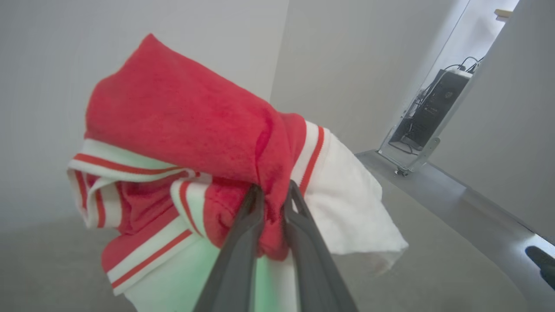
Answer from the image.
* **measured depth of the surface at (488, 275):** 0.374 m
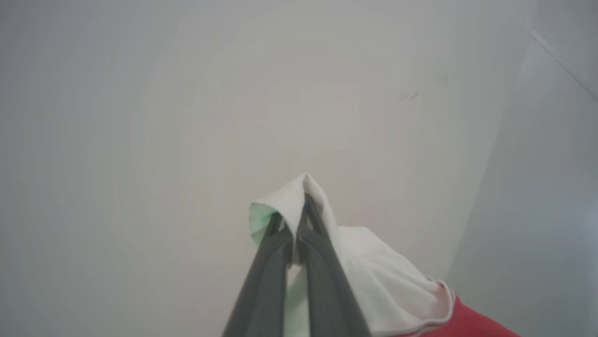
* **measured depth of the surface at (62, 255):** 0.299 m
